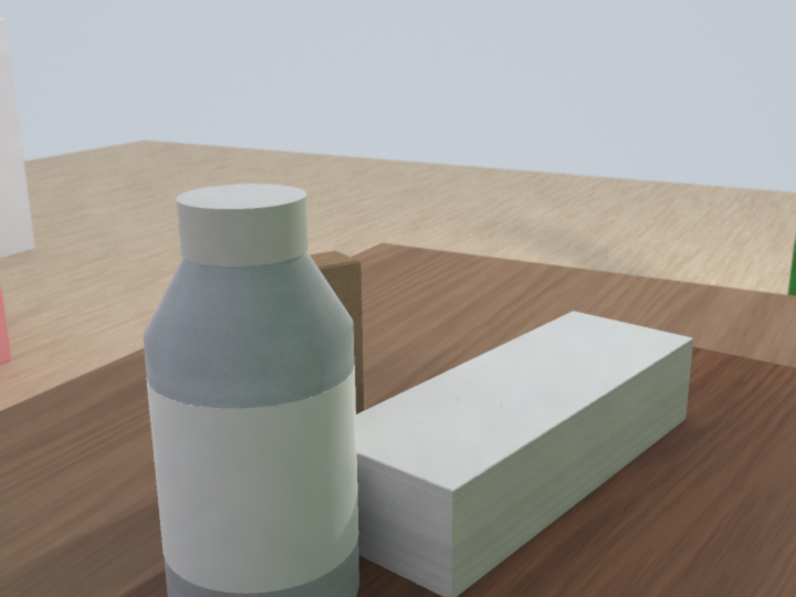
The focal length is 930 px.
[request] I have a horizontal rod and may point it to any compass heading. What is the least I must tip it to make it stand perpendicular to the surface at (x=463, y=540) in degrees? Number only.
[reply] 0
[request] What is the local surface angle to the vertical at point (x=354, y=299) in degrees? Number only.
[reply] 0
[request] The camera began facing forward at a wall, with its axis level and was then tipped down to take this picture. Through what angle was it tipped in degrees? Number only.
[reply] 18
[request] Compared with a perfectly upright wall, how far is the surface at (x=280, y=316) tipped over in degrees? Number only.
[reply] 30
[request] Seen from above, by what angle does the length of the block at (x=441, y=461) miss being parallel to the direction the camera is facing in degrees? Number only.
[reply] 41
